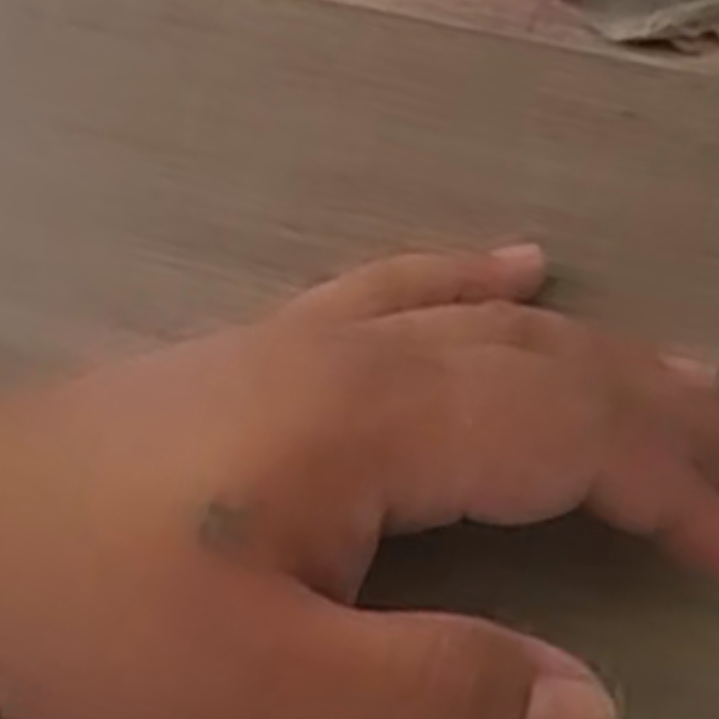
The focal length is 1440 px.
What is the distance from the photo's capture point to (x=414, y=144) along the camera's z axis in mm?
354

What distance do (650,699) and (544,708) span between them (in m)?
0.055

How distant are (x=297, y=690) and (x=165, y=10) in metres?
0.205

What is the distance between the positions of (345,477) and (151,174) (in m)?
0.134

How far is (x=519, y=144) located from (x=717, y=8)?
0.301 feet

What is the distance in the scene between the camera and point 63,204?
0.346 metres

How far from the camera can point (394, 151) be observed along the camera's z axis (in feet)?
1.158

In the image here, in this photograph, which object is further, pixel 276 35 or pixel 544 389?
pixel 276 35

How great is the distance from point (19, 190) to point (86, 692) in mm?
148

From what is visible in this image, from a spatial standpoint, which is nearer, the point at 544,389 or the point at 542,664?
the point at 542,664

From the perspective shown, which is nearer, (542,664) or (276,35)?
(542,664)

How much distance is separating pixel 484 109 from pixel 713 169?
0.059 meters

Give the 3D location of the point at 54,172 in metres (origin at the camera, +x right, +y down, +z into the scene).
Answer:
(-0.074, -0.046, 0.350)

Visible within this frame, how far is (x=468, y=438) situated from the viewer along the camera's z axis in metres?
0.254

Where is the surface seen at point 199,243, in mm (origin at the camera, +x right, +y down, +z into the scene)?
(-38, -27, 340)

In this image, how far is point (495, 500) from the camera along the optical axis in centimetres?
25.4

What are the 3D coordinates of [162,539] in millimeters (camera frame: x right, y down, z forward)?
(-31, 29, 236)

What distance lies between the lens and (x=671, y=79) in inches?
14.10

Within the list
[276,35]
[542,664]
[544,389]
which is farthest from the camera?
[276,35]

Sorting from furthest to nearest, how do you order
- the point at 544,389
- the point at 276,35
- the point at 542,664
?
the point at 276,35 → the point at 544,389 → the point at 542,664

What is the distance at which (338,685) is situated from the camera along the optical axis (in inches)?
9.10

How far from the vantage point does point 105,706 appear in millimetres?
242

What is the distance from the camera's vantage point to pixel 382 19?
0.373 m
